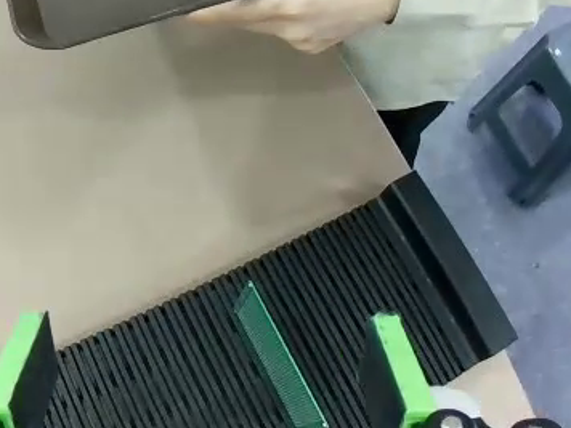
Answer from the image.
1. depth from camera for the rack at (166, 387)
46.3 cm.
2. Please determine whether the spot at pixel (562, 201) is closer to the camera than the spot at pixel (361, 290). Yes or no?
No.
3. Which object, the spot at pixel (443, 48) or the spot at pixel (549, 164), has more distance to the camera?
The spot at pixel (549, 164).
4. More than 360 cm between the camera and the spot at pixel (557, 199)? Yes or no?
No.
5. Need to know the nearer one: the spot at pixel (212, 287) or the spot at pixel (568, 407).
The spot at pixel (212, 287).
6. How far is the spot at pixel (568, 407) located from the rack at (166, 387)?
130.5 cm.
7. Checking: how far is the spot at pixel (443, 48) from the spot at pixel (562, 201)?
115.5 cm.
